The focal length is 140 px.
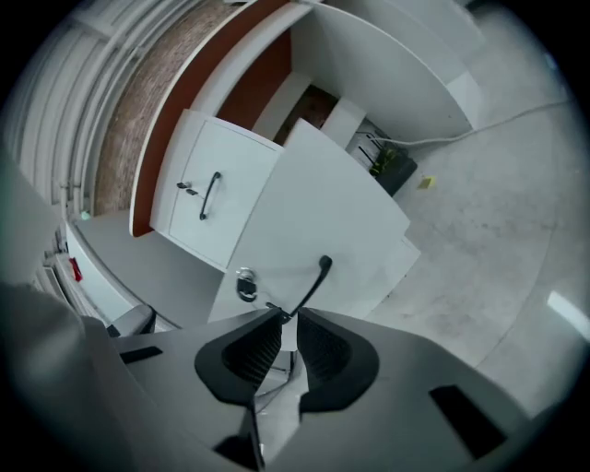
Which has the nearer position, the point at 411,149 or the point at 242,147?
the point at 242,147

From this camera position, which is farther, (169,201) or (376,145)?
(376,145)

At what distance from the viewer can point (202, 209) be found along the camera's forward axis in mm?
264

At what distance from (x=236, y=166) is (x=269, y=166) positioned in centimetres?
6.8

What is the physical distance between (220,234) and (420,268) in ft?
1.739

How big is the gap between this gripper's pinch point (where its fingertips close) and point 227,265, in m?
0.275

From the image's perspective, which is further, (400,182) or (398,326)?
(400,182)

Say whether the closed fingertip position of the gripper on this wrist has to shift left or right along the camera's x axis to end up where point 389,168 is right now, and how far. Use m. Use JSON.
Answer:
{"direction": "right", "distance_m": 0.461}

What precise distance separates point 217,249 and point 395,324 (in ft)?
1.674

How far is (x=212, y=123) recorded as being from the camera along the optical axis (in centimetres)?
21.4

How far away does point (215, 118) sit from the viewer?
0.211 meters

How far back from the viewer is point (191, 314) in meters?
0.473

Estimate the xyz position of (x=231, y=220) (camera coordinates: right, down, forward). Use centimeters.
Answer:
(-13.5, -3.9, 28.8)

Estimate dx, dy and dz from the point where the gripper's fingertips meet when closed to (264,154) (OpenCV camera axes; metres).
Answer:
(-0.049, -0.215, 0.134)

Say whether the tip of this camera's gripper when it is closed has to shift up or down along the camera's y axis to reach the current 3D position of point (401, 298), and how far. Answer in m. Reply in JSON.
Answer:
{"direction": "down", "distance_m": 0.117}

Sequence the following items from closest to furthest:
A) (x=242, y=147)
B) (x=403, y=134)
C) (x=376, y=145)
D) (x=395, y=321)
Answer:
1. (x=242, y=147)
2. (x=395, y=321)
3. (x=403, y=134)
4. (x=376, y=145)

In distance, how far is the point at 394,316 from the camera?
311 millimetres

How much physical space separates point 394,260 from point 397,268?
0.117 ft

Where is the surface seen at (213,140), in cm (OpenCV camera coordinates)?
(-16.4, -20.2, 22.8)

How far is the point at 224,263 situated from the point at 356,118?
2.609ft

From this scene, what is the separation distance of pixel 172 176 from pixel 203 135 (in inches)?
4.74

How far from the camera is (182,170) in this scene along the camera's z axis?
0.245 m

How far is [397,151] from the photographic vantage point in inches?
20.93

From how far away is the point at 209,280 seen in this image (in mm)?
694

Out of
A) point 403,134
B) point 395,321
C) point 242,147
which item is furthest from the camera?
point 403,134

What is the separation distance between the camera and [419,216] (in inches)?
14.71

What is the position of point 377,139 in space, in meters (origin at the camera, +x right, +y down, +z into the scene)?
(0.422, -0.497, 0.548)
